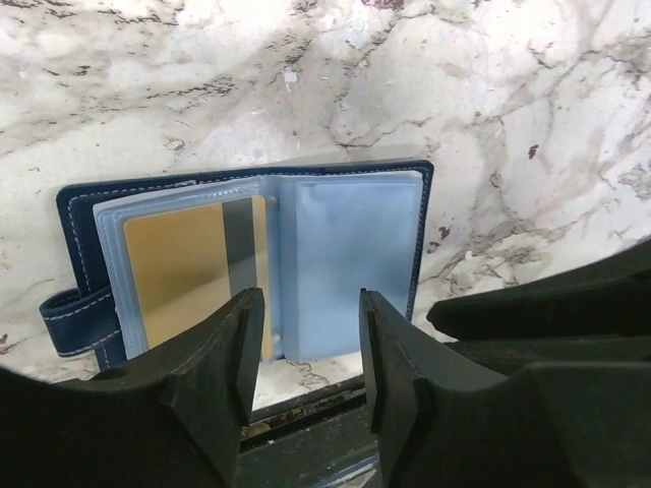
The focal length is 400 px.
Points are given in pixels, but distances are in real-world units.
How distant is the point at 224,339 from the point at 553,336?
0.137 meters

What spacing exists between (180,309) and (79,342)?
0.037 m

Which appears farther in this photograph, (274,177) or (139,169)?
(274,177)

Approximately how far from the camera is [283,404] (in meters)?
0.240

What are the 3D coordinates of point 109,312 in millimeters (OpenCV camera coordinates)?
(-83, 24, 150)

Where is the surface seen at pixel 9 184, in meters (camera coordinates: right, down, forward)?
(-0.105, -0.021, 0.129)

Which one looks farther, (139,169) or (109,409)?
(139,169)

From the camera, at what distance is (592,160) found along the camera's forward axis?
287 mm

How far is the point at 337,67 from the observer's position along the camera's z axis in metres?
0.167

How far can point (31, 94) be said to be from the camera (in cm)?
12.3

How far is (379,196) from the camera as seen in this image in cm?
17.8

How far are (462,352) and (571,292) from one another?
1.94 inches

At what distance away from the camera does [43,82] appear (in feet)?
0.403

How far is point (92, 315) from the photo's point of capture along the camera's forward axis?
145mm

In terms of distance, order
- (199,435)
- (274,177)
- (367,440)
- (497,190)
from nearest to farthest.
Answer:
(199,435) < (274,177) < (497,190) < (367,440)

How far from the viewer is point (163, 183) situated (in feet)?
0.490

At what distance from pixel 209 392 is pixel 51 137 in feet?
0.338

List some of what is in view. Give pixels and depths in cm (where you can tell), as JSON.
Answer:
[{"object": "gold card", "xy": [178, 269], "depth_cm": 15.3}, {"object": "clear sleeve", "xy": [346, 259]}]
